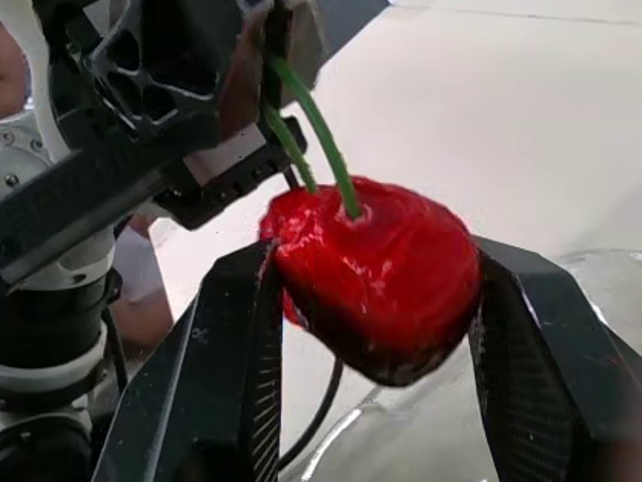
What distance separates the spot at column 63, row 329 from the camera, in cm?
26.0 cm

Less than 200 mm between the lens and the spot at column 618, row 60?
no

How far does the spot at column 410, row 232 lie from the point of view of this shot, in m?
0.082 m

